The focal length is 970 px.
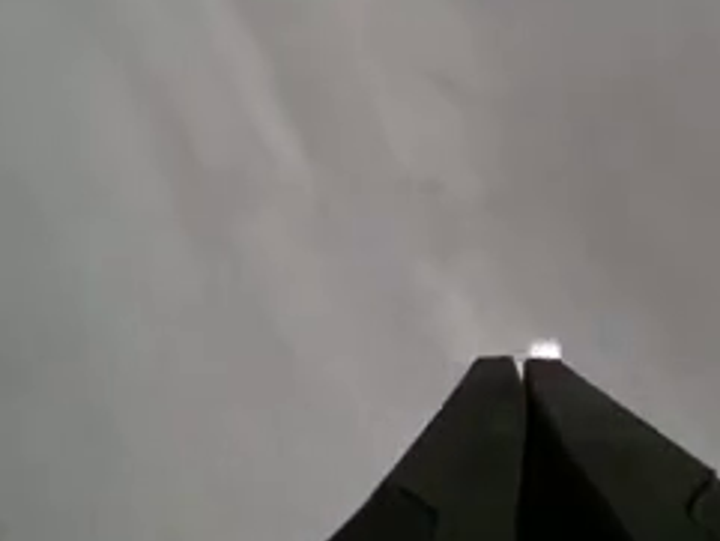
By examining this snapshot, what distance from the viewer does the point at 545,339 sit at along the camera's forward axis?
9.08 inches

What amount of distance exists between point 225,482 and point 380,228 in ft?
0.25

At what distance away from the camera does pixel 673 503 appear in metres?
0.07

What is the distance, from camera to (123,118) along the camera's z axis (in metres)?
0.24

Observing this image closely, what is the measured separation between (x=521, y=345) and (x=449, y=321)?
18 mm

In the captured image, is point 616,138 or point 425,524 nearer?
point 425,524

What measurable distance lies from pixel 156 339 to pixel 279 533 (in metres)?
0.06

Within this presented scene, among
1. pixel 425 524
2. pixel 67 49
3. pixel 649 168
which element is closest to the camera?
pixel 425 524

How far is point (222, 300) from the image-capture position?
24.5 cm

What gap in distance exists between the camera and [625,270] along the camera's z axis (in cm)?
22.5

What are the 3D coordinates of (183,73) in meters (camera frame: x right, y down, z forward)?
(-0.043, -0.049, 0.239)

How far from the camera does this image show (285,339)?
243mm

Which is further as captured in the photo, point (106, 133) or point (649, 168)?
point (106, 133)

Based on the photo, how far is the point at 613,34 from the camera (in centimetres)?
21.8

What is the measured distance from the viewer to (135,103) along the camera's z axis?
0.24 m

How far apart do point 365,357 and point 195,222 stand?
54 mm

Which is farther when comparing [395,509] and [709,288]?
[709,288]

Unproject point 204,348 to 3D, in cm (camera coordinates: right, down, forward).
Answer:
(-3.8, 1.9, 24.7)

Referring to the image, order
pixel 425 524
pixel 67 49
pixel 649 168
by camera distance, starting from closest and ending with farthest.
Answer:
pixel 425 524 < pixel 649 168 < pixel 67 49

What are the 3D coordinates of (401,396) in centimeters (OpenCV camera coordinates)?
(1.1, 3.1, 23.9)

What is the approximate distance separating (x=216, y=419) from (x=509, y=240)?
87 mm

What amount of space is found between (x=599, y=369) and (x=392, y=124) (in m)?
0.08

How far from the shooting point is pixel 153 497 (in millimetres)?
256
